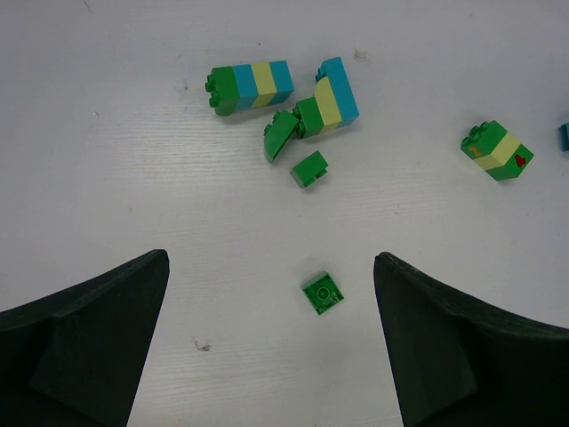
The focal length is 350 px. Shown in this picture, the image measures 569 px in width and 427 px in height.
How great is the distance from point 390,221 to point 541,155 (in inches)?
7.66

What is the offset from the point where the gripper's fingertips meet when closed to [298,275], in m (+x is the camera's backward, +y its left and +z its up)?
(-0.220, -0.024, -0.043)

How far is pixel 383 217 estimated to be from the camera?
0.378m

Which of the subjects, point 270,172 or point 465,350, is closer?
point 465,350

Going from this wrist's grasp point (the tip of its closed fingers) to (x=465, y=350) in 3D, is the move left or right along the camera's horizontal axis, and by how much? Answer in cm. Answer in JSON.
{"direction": "right", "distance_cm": 4.6}

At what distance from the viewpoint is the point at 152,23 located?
364 millimetres

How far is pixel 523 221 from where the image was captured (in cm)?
38.9

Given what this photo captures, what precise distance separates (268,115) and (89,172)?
19.6 cm

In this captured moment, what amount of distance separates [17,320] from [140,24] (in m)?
0.379

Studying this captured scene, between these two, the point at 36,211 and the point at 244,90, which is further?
the point at 36,211

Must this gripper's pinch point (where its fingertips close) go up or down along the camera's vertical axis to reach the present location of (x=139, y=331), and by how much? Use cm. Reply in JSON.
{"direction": "down", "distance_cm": 2.2}

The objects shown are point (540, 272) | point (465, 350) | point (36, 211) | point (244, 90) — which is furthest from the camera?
point (540, 272)

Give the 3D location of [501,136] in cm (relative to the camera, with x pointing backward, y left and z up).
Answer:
(-35.8, -23.0, 8.6)

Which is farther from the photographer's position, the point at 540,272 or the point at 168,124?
the point at 540,272

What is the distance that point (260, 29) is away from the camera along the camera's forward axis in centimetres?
37.2

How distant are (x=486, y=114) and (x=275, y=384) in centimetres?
37.9

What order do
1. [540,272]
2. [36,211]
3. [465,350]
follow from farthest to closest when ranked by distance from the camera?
[540,272], [36,211], [465,350]

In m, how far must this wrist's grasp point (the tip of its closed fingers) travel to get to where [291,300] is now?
0.230

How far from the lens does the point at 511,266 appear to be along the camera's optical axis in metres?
0.387

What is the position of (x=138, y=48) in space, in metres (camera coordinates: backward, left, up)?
(-0.362, 0.150, 0.179)

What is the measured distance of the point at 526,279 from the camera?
1.273 ft

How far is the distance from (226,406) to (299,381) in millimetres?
80

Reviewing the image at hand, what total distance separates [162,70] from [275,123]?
13.7 centimetres

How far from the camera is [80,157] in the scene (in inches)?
13.99

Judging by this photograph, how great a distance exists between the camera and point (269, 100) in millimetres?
351

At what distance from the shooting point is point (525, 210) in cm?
39.0

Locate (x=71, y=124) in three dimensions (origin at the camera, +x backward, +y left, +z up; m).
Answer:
(-0.355, 0.216, 0.098)
